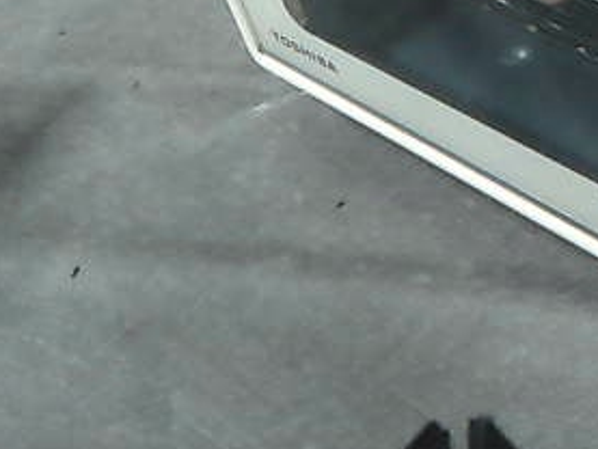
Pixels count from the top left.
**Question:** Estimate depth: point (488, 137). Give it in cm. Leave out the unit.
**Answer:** 38.8

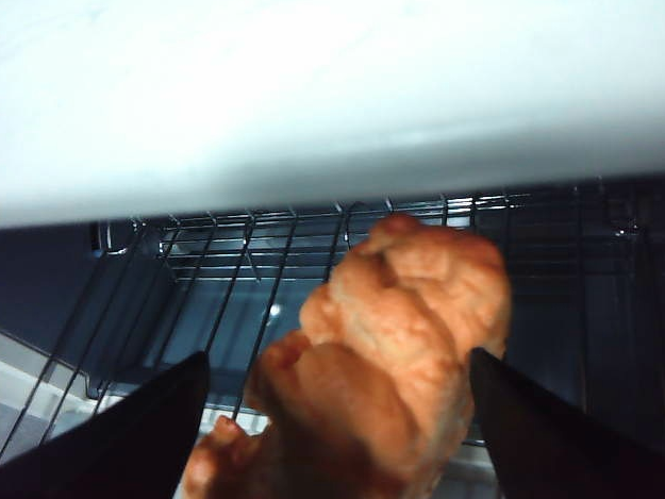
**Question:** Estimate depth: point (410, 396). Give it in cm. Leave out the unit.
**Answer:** 11.0

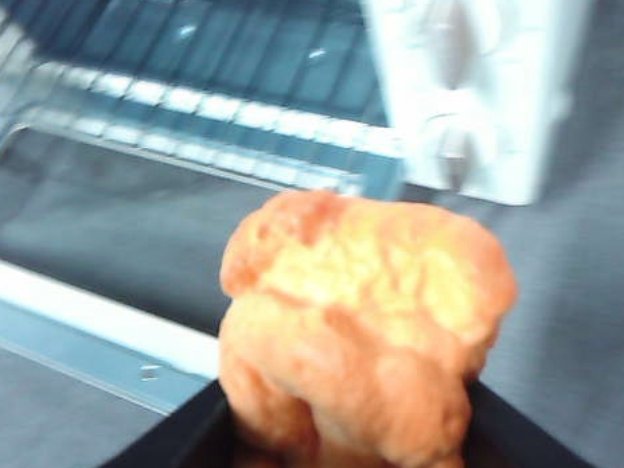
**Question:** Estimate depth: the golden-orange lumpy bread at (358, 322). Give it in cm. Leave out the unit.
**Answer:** 8.8

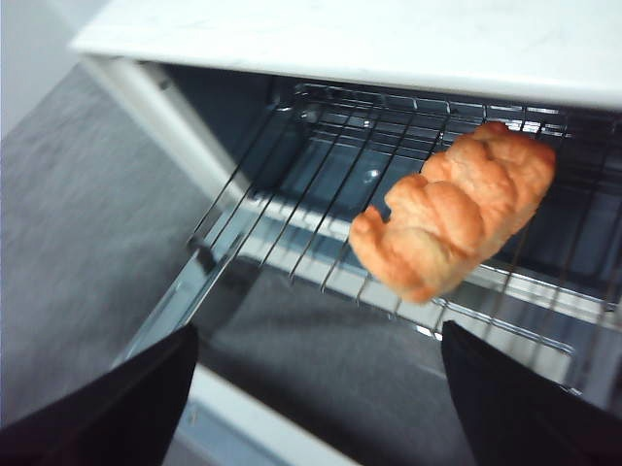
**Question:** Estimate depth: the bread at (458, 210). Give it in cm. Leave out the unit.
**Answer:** 19.6

